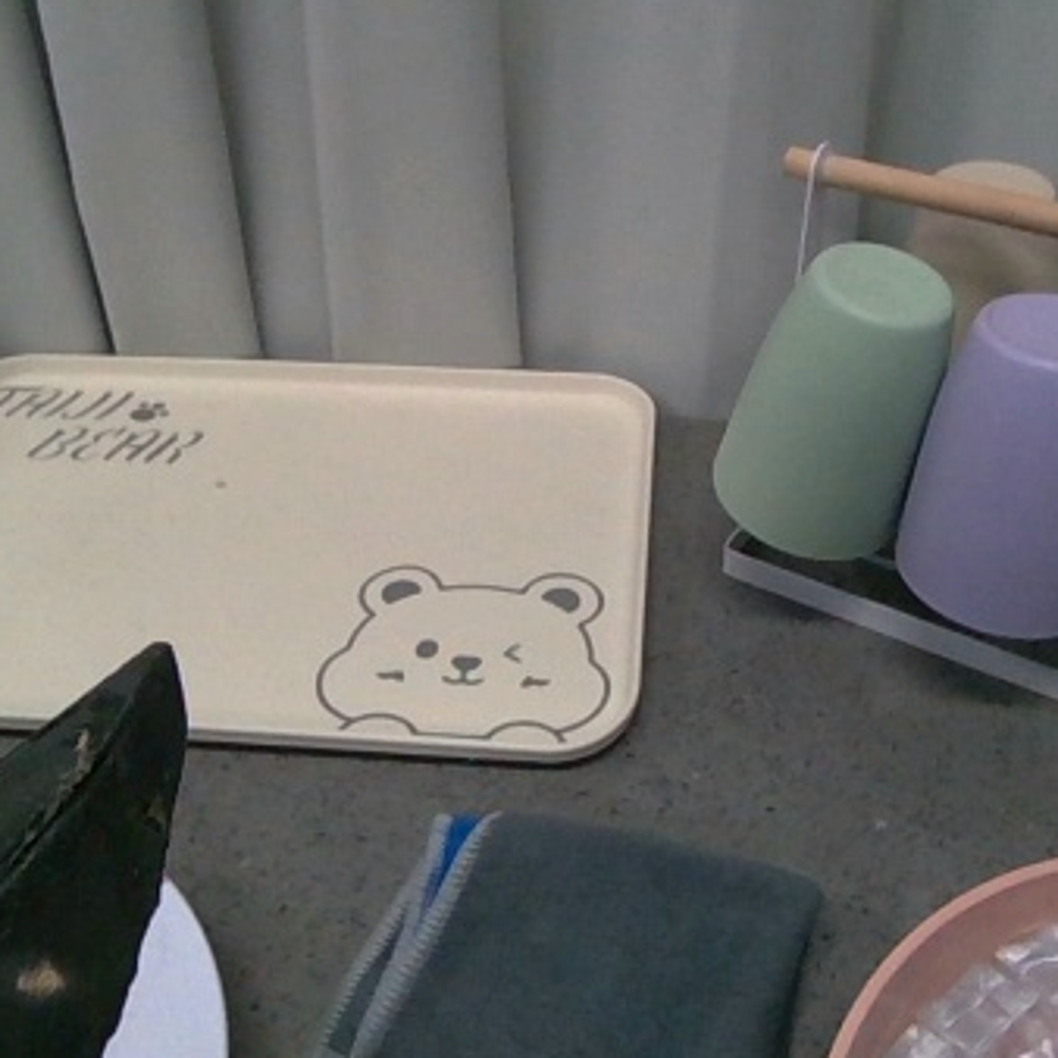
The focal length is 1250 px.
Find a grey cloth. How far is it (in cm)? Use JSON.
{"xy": [561, 975], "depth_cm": 36.7}
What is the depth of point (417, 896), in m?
0.396
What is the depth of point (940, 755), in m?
0.466
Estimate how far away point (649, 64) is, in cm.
58.5
